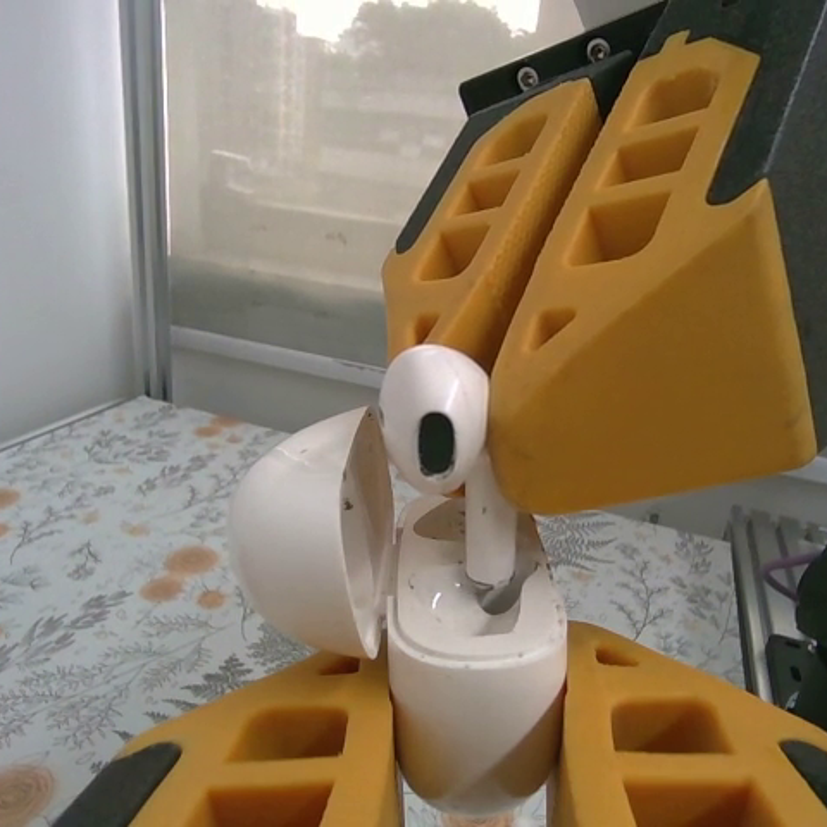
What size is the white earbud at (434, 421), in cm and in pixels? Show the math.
Real span ~ 1.5 cm
Endpoints: (434, 345), (434, 493)
Span in pixels = 493 - 345 = 148 px
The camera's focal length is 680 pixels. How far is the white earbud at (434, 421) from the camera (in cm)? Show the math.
Depth = focal length * real span / span in pixels = 680 * 1.5 / 148 = 6.9 cm
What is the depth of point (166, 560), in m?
0.534
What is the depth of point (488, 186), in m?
0.101
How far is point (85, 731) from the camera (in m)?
0.377
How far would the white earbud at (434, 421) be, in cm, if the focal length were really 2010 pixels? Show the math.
Depth = focal length * real span / span in pixels = 2010 * 1.5 / 148 = 20.4 cm
